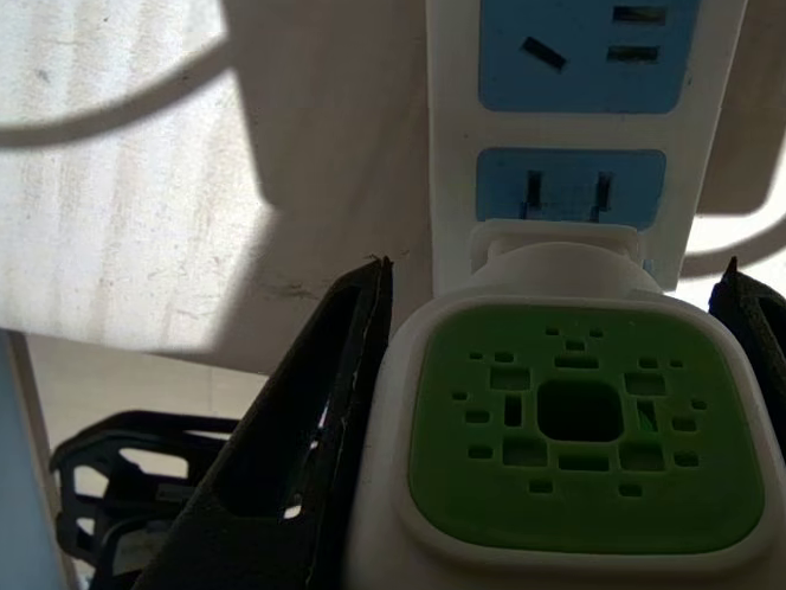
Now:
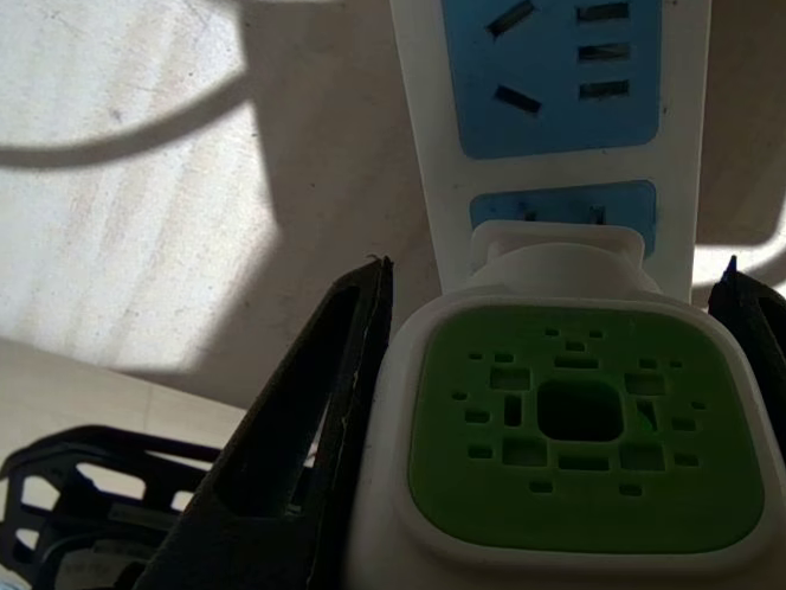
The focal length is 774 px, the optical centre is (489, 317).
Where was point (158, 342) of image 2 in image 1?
[138, 310]
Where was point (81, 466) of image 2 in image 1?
[124, 451]
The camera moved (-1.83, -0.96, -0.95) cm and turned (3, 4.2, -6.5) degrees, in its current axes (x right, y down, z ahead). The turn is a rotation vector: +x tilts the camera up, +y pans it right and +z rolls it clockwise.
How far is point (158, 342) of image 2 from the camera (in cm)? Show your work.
In image 1: (138, 310)
Lens distortion: small
Without the rotation = (138, 310) rotated by (-3, -4.2, 6.5) degrees = (68, 307)
Shift in x = 68 - 158 = -90 px
Pixels from centre = 68 - 489 = -421 px
Depth = (focal length * move right - pixels from centre * move ahead) / shift = (774 * (-1.83) - (-421) * (-0.95)) / (-90) = (-1416.42 - 399.95) / (-90) = -1816.37 / (-90) = 20.2 cm
